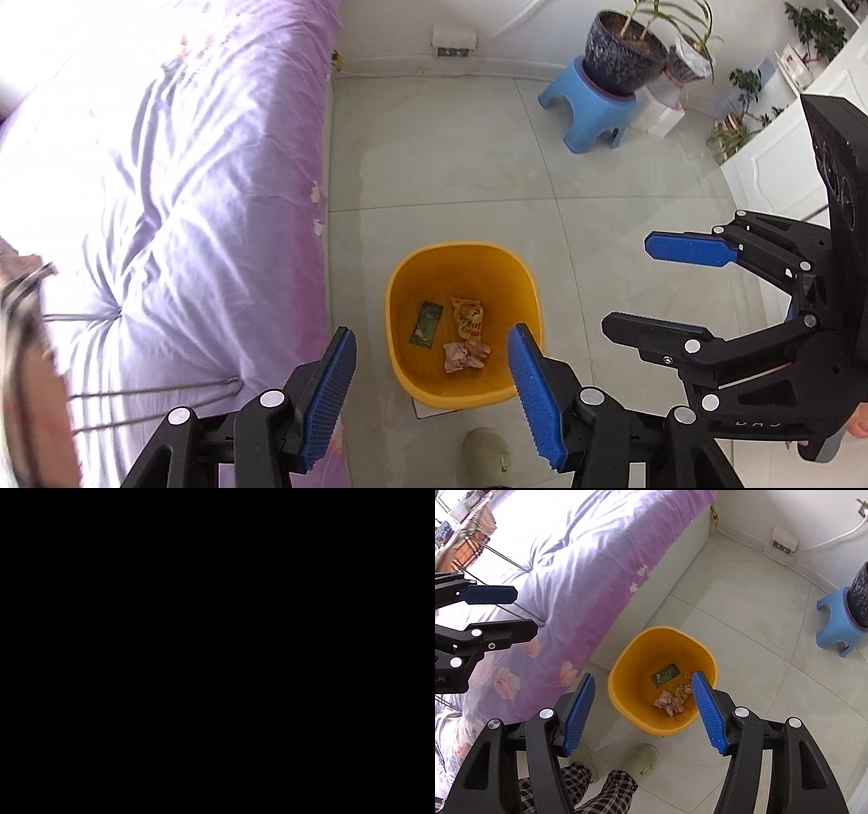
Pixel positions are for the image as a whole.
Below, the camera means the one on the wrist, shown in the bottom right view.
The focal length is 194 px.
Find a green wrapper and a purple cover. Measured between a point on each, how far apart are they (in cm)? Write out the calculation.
Green wrapper: at (665, 675), depth ≈ 60.6 cm
Purple cover: at (589, 545), depth ≈ 42.0 cm
Difference across the image ≈ 40.1 cm
Depth difference = 60.6 - 42.0 = 18.6 cm
Distance = sqrt(difference across the image^2 + depth difference^2) = sqrt(40.1^2 + 18.6^2) = 44.2 cm
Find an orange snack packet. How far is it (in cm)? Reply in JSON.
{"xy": [683, 688], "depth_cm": 55.0}
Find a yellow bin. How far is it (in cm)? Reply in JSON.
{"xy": [624, 664], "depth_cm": 44.2}
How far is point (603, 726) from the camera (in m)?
0.713
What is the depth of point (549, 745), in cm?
5.8
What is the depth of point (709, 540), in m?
0.986
